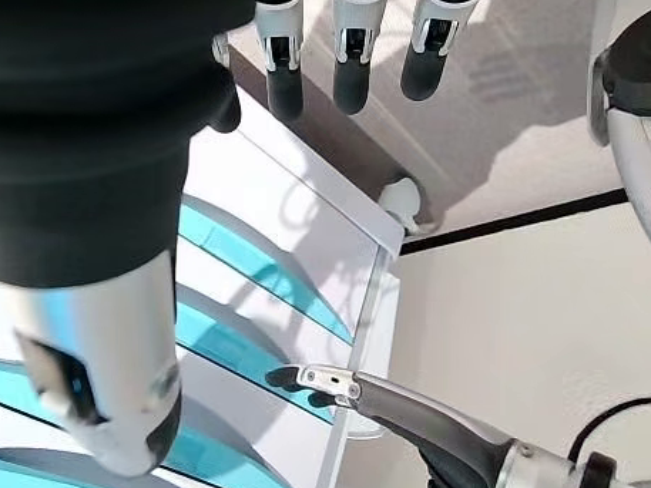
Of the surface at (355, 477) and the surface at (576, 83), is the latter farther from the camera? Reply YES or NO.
NO
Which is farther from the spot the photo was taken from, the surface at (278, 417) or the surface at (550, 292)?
The surface at (550, 292)
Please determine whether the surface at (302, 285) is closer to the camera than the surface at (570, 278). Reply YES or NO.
YES
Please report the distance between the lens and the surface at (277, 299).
About 24.9 in
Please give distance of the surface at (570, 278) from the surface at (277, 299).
About 20.8 in
